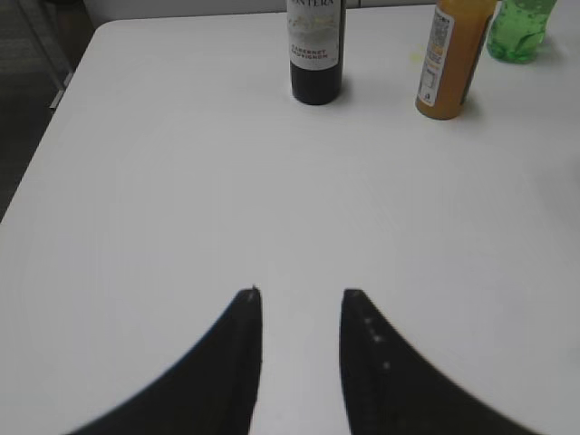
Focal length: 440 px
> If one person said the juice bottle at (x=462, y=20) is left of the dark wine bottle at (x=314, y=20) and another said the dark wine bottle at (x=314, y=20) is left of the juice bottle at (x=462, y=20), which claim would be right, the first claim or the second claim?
The second claim
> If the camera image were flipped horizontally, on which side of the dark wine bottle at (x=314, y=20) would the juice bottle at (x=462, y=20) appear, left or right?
Left
